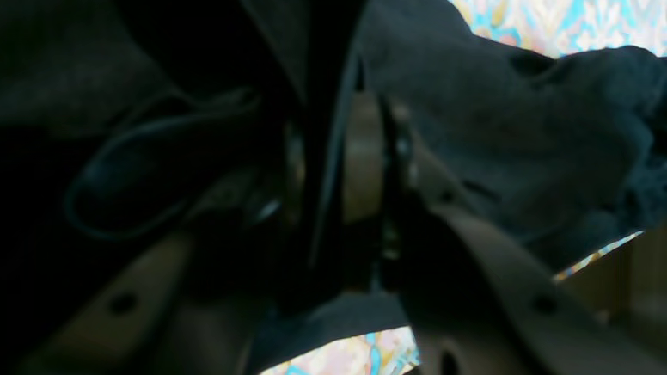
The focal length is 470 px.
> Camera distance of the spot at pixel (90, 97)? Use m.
It's roughly 0.117 meters from the lens.
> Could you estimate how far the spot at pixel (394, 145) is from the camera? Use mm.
Close to 99 millimeters.
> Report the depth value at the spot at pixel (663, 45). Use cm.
Estimated at 34.6 centimeters.
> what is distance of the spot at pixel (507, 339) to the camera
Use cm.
I'd say 6.2 centimeters.
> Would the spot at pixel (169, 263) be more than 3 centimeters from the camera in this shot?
yes
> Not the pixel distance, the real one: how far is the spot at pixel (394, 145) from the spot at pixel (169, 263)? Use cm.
Best guess: 5.0 centimeters.
